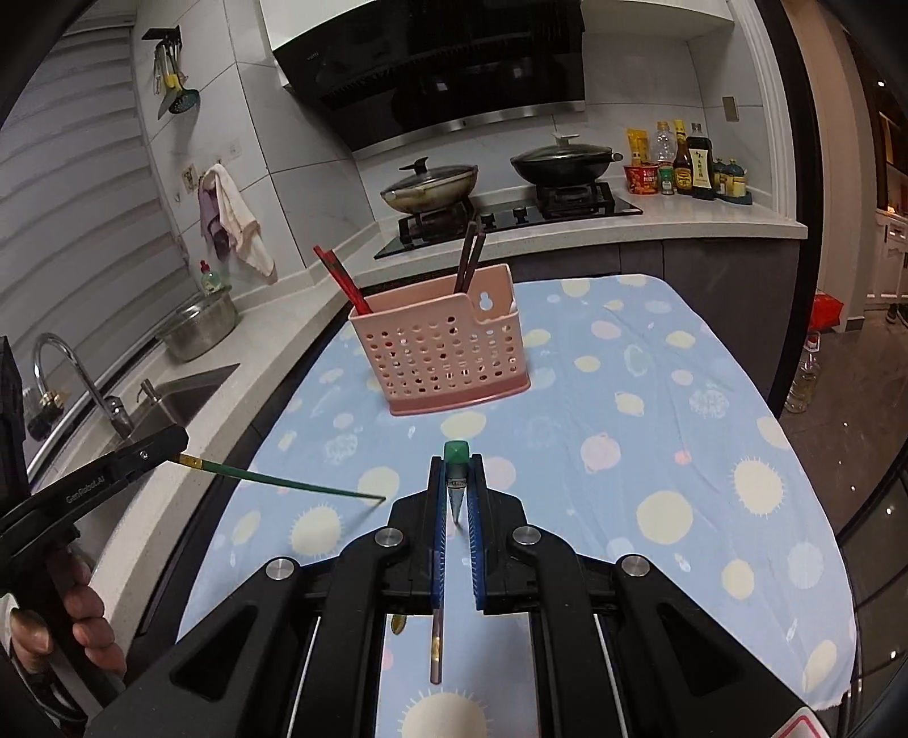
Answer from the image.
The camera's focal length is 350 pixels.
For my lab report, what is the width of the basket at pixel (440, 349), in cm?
18
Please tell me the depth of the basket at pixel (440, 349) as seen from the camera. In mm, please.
393
